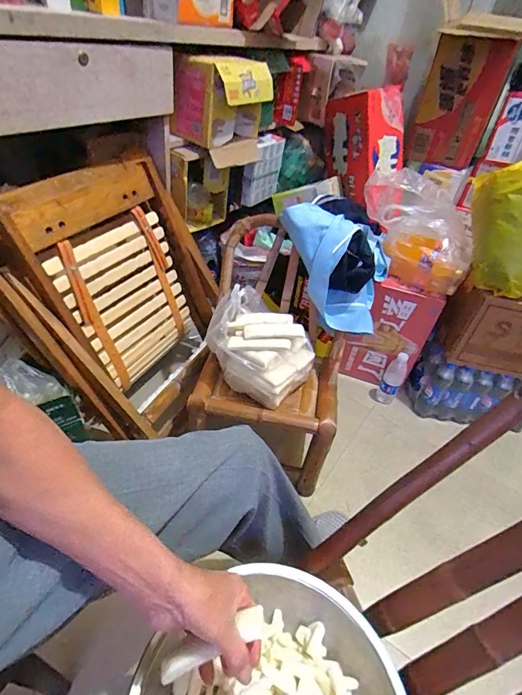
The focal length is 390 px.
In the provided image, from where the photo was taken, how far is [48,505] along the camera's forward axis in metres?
0.38

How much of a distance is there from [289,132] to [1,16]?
1.01 meters

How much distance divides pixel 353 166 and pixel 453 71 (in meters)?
0.39

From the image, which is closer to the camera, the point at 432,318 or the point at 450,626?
the point at 450,626

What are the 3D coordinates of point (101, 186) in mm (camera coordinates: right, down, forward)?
(-393, -398, 957)

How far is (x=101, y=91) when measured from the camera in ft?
2.84

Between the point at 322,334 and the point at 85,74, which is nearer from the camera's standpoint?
the point at 85,74

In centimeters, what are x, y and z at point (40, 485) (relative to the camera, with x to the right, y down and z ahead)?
(-21.5, 13.5, 37.9)

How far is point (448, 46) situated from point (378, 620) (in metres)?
1.58

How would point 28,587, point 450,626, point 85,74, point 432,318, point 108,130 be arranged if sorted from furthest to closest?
point 432,318 → point 108,130 → point 85,74 → point 450,626 → point 28,587

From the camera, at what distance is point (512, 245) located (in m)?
0.98

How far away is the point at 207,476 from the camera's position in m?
0.50

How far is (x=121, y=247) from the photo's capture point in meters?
1.07

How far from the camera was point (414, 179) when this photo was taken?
3.893ft

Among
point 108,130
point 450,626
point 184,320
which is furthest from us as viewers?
point 184,320

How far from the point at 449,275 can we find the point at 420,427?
487mm

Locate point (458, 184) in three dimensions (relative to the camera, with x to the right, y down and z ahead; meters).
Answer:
(0.663, -0.547, 1.302)

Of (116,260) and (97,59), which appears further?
(116,260)

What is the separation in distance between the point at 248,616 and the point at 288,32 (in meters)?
1.47

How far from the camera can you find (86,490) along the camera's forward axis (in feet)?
1.28

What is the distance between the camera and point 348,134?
4.522 feet

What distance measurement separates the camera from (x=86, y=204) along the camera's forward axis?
91.1 cm

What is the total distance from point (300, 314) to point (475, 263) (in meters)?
0.51
